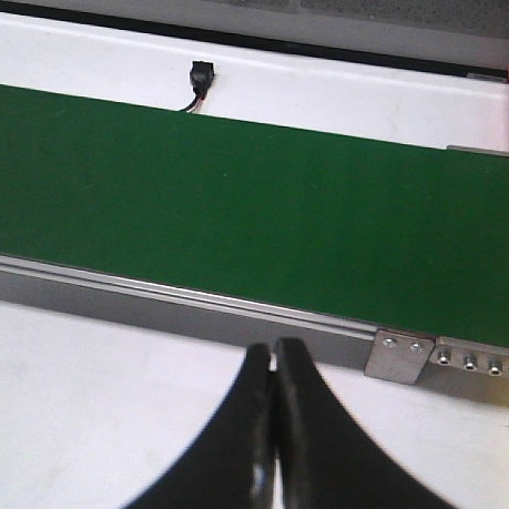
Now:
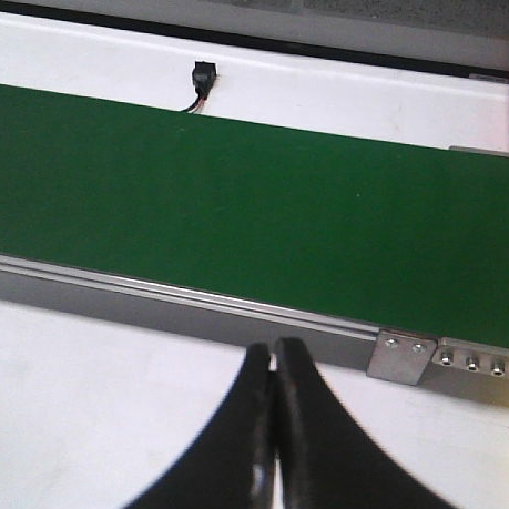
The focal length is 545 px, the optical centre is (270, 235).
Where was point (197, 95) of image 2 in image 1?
[195, 95]
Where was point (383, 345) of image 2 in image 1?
[381, 344]
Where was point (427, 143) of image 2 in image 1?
[425, 143]
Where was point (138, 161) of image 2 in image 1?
[135, 161]
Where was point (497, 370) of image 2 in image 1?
[494, 370]
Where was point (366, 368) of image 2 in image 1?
[364, 368]
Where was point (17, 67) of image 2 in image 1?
[14, 66]
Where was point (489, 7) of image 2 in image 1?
[487, 6]
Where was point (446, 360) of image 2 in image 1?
[444, 360]
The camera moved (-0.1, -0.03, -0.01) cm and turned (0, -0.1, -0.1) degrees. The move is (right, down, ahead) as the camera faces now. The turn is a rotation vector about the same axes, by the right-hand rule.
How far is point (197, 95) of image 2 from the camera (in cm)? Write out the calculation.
Same point in image 1: (195, 95)
Lens distortion: small
With the camera's turn undone = (195, 95) rotated by (0, 0.1, 0.1) degrees = (196, 95)
Disparity in x = 196 - 197 = -1 px, too small to triangulate
Estimated depth ~ 52.5 cm
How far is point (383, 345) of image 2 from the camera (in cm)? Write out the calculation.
Same point in image 1: (381, 344)
Lens distortion: small
With the camera's turn undone = (381, 344) rotated by (0, 0.1, 0.1) degrees = (382, 344)
Disparity in x = 382 - 383 = -1 px, too small to triangulate
Estimated depth ~ 32.8 cm
